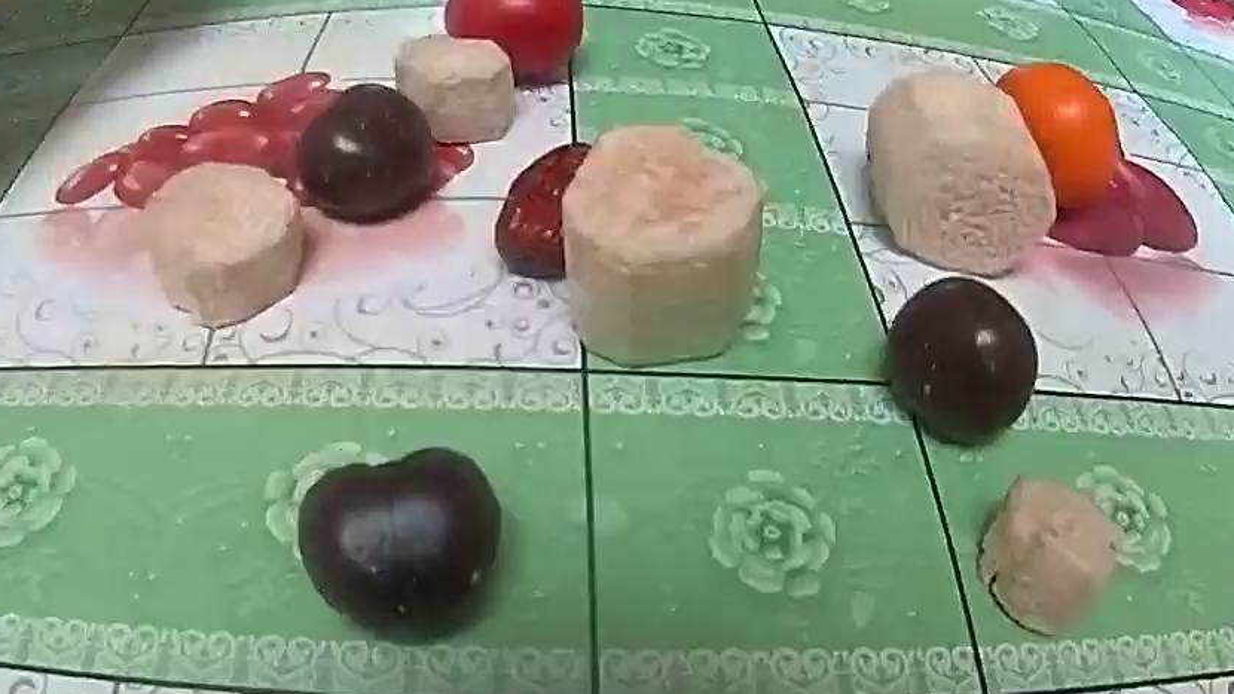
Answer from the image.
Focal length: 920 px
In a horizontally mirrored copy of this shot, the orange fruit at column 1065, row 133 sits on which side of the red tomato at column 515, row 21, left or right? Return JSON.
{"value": "left"}

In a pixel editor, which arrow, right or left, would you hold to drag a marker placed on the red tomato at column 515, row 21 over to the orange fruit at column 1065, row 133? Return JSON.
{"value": "right"}

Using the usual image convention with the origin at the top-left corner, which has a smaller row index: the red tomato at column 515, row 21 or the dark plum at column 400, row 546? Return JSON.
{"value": "the red tomato"}

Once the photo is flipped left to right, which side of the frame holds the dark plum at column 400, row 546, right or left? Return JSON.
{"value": "right"}

